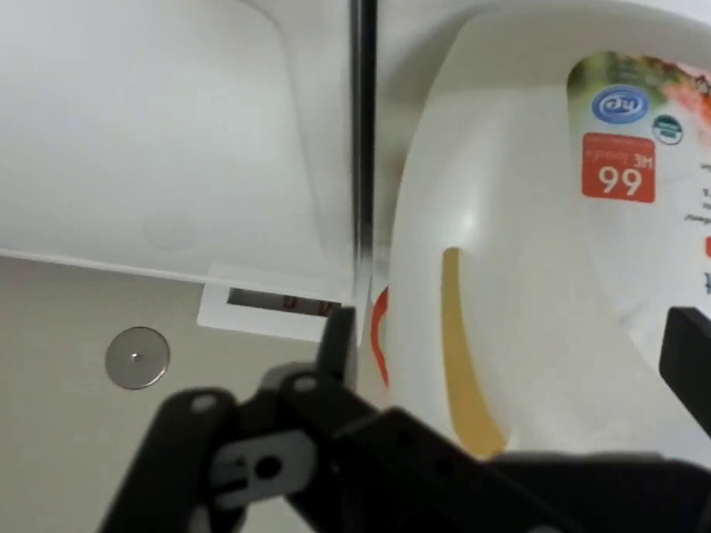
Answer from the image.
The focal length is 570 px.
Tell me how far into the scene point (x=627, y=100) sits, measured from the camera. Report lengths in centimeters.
21.4 centimetres
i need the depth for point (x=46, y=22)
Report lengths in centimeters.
32.4 centimetres
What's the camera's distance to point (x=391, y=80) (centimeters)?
31.4 centimetres
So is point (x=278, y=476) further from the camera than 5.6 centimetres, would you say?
yes
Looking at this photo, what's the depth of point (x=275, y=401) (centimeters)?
11.4 centimetres
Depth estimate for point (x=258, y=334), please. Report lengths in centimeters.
100.2 centimetres
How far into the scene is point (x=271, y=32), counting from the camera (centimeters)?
29.1 centimetres
